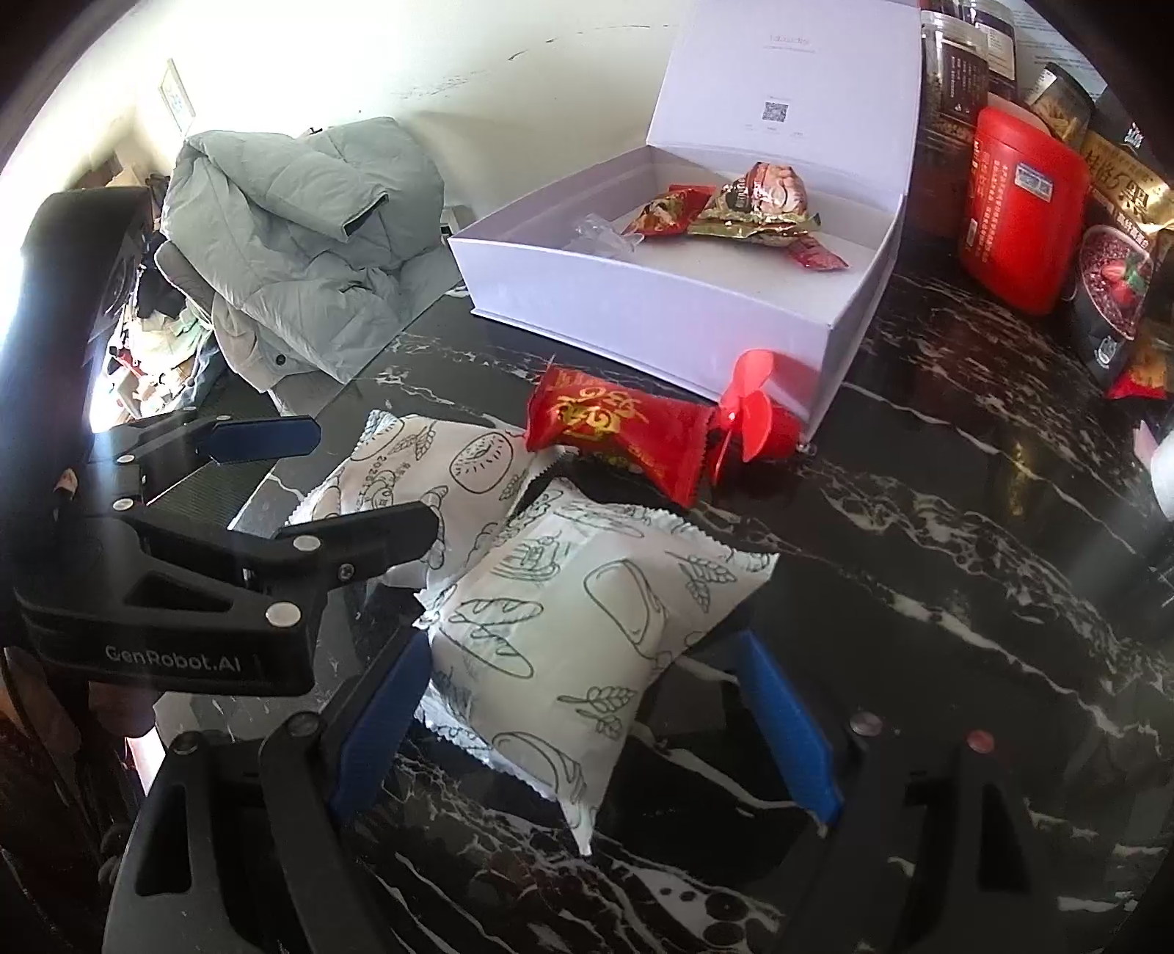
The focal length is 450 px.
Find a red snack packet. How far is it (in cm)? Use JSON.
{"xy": [577, 409], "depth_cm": 16.3}
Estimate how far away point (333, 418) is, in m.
0.254
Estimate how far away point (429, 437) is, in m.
0.165
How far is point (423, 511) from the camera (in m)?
0.131
